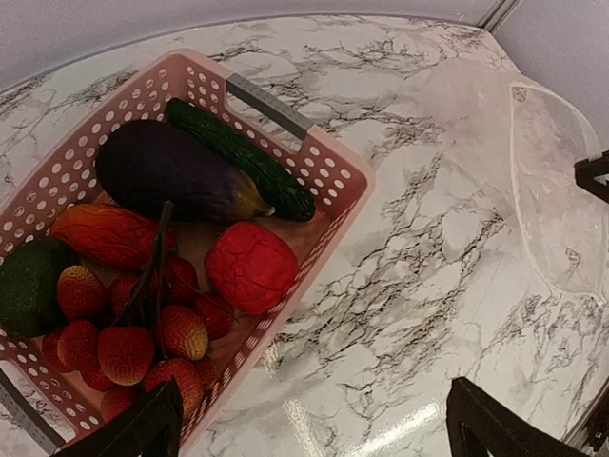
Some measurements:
**Reading the photo row by row from the top, which of the red knobbly ball at (x=210, y=305) or the food at (x=280, y=189) would you reach first?**
the food

**Should someone behind the camera, looking the same way, grab the red knobbly ball at (x=210, y=305) with their right or left hand if they want to reach across their body?**
right

**Which way should the red knobbly ball at (x=210, y=305) slide to get closer to the centre of the photo, left or right?**
right

